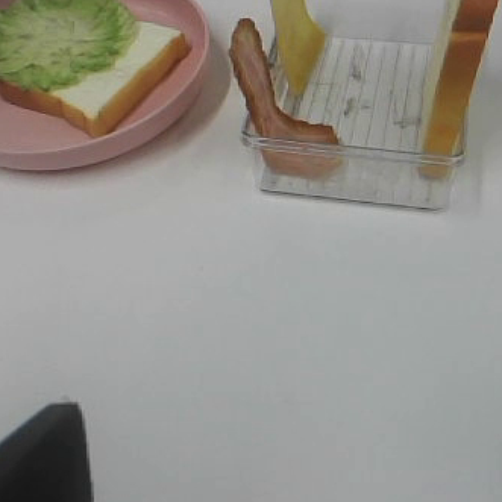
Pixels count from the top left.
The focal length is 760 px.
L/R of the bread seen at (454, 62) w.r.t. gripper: Right
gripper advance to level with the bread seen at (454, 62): 324 millimetres
